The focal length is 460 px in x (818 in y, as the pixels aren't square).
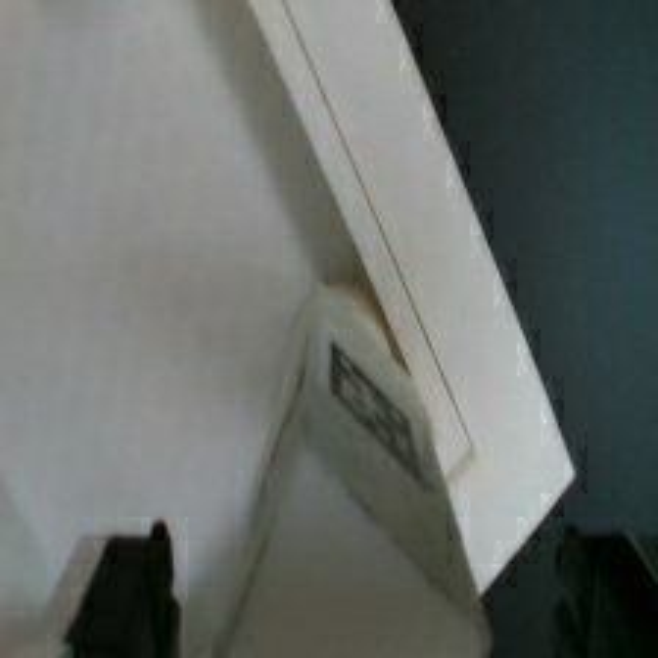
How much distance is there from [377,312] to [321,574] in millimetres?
73

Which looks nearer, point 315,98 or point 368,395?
point 368,395

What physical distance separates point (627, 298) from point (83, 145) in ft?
0.560

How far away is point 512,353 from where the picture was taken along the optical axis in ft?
0.397

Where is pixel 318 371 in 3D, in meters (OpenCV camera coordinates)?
(-0.003, 0.005, 0.081)

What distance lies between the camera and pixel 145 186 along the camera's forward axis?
5.56 inches

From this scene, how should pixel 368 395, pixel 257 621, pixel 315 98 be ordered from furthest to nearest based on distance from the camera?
pixel 315 98 > pixel 368 395 > pixel 257 621

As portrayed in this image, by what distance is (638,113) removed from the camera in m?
0.142

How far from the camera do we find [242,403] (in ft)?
0.492

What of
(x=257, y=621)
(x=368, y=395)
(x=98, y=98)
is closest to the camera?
(x=257, y=621)

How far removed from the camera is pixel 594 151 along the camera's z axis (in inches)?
5.63

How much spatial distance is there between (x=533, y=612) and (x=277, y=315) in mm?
105

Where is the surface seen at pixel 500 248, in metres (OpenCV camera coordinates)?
(0.053, -0.013, 0.146)

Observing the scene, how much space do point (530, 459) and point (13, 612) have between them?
17.0 centimetres

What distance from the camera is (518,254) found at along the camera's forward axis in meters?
0.147

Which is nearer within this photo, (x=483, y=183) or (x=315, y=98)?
(x=315, y=98)

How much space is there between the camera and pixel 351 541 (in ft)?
0.199

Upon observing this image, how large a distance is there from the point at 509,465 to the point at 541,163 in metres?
0.055

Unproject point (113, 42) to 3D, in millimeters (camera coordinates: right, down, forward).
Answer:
(-65, -46, 136)

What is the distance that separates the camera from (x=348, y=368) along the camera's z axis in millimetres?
93

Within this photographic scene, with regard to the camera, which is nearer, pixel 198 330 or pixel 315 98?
pixel 315 98

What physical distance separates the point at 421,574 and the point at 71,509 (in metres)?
0.136

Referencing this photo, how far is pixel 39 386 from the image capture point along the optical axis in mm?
149
